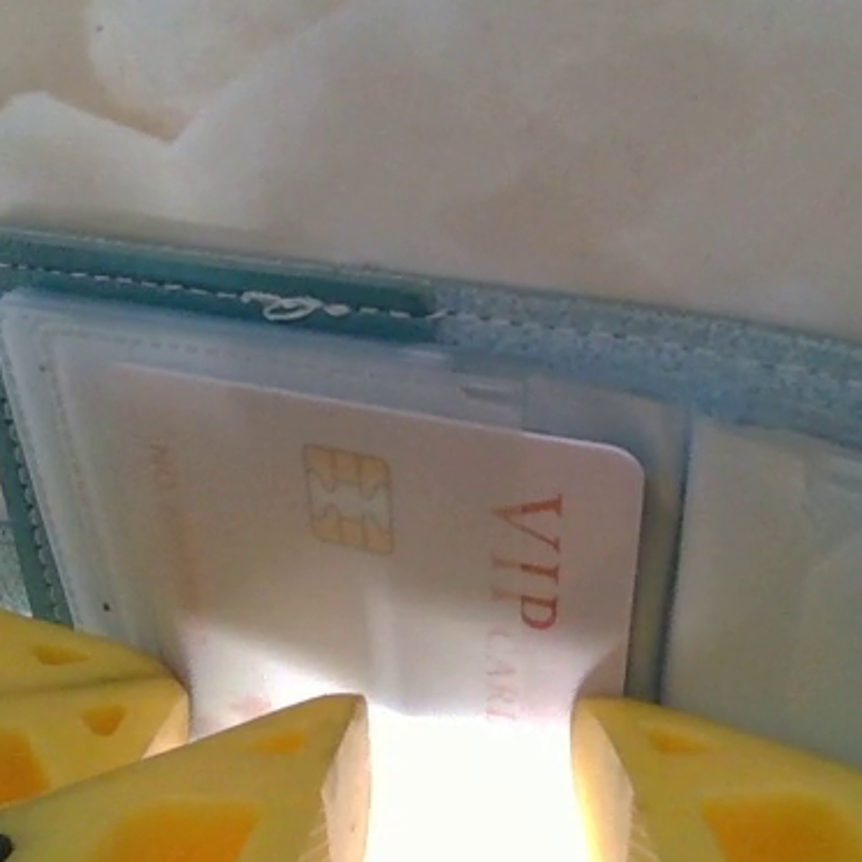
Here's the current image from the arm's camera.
Query: Vertically, in the gripper's view, how far is the white credit card from the jaws' center line? Report lengths in centimetres. Return JSON. Count up as positive.
Result: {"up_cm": 1.9}
Query: For the white credit card, what's the left/right correction for the gripper? Report lengths in centimetres. Return JSON. Count right as positive.
Result: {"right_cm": -0.5}
